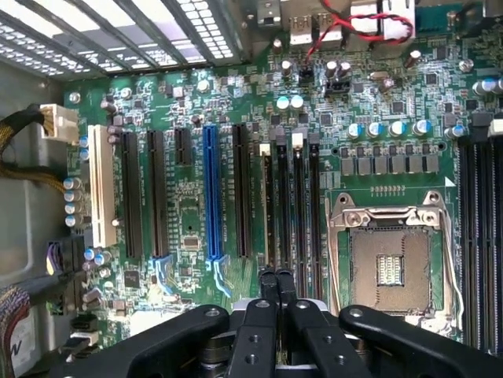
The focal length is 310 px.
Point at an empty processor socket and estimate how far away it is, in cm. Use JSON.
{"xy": [389, 268], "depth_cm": 20.2}
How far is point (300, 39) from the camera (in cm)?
19.1
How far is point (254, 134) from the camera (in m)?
0.21
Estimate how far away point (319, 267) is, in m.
0.20
